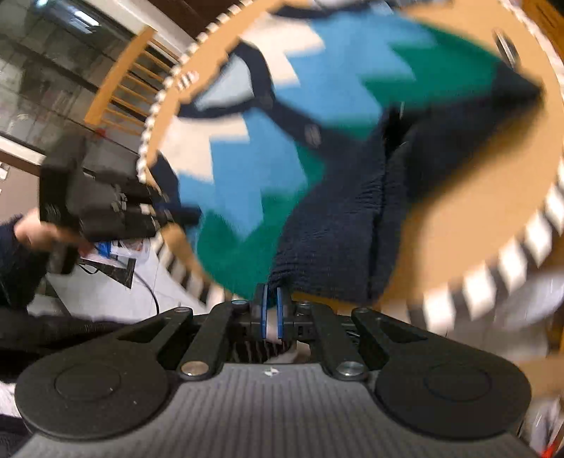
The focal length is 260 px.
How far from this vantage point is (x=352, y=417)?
0.040 metres

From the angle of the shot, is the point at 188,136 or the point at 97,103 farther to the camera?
the point at 97,103

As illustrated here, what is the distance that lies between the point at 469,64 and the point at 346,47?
6.89 inches

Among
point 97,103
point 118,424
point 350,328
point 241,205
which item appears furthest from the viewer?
point 97,103

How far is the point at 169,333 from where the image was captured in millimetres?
71

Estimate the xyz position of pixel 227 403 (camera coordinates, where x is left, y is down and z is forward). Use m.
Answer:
(0.009, 0.035, 0.045)

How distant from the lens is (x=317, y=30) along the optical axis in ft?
1.082

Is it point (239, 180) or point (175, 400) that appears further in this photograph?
point (239, 180)

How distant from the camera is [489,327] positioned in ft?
0.575

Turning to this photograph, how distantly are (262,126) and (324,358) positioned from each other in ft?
1.020

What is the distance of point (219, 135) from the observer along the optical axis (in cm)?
35.9

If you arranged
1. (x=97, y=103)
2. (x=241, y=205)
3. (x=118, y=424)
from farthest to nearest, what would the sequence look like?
(x=97, y=103) > (x=241, y=205) > (x=118, y=424)

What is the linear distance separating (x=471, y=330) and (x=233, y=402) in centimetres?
24.8

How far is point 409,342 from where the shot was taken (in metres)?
0.068

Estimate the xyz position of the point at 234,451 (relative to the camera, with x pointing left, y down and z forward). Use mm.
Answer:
(7, 37, 33)

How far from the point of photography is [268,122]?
0.319m

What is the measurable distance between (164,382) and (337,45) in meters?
0.415

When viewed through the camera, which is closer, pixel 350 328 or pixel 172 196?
pixel 350 328

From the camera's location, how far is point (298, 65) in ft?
1.070

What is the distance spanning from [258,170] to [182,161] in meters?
0.153

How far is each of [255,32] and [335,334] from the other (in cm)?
53.0

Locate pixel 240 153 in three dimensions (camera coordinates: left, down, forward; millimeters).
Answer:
(43, -101, 330)

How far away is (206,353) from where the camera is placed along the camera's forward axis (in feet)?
0.204
